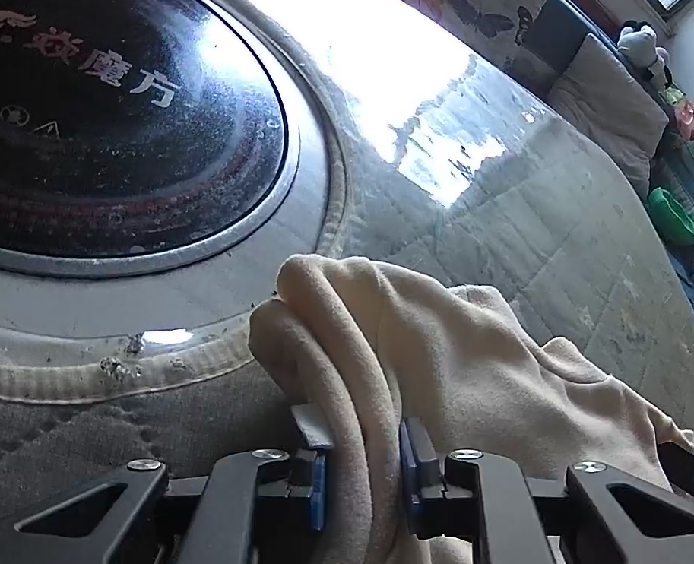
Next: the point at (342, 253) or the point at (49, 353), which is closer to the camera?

the point at (49, 353)

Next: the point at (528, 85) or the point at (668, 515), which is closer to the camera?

the point at (668, 515)

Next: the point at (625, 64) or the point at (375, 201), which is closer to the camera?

the point at (375, 201)

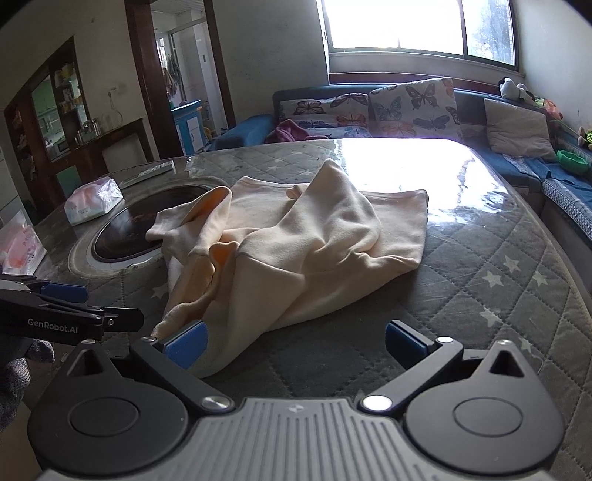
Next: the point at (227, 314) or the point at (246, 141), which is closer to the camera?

the point at (227, 314)

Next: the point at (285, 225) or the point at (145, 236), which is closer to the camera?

the point at (285, 225)

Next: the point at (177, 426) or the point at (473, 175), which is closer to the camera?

the point at (177, 426)

